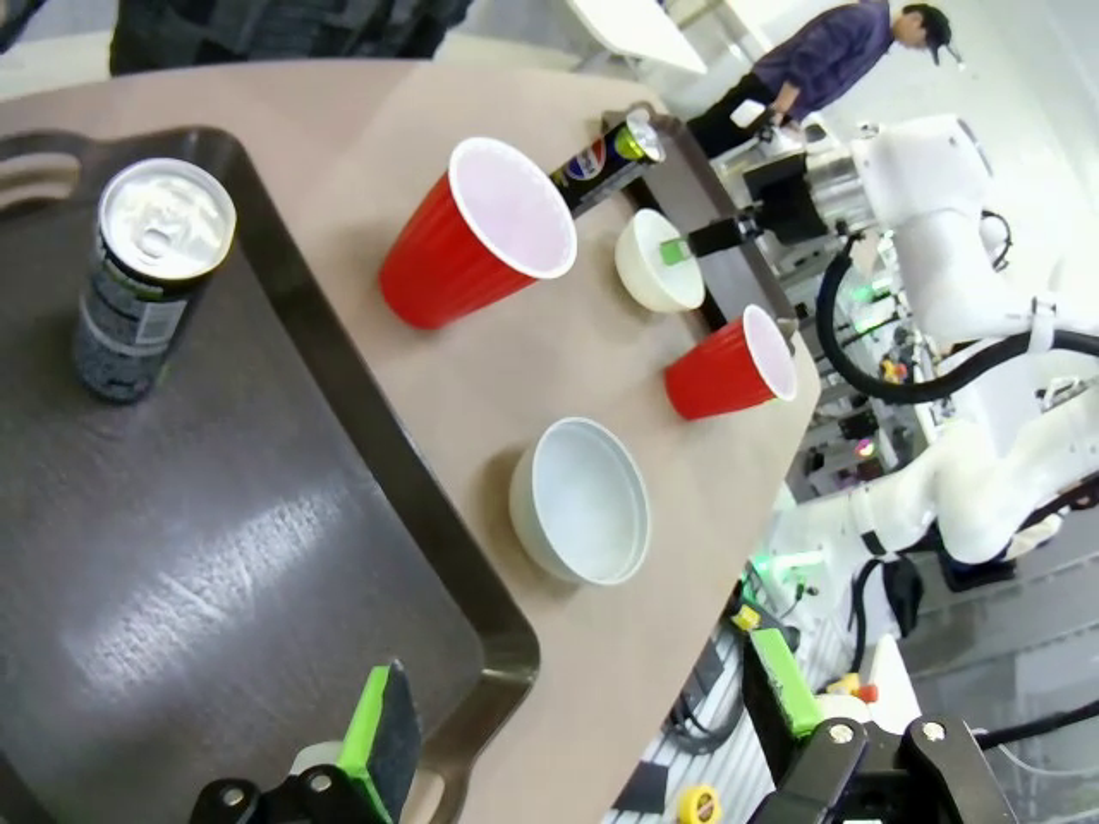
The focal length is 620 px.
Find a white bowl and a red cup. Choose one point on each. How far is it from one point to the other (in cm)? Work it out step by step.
White bowl: pixel (577, 498), depth ≈ 45.6 cm
Red cup: pixel (464, 249), depth ≈ 32.8 cm
Difference in the image plane ≈ 16.4 cm
Depth difference = 45.6 − 32.8 = 12.8 cm
Straight-line distance = √(difference in the image plane² + depth difference²) = √(16.4² + 12.8²) = 20.8 cm
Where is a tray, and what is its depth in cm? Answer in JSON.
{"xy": [227, 541], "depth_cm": 26.2}
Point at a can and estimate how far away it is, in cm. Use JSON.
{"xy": [165, 218], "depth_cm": 17.4}
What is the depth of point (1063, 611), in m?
2.368
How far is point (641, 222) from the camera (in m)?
0.605
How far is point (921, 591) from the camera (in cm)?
222.1
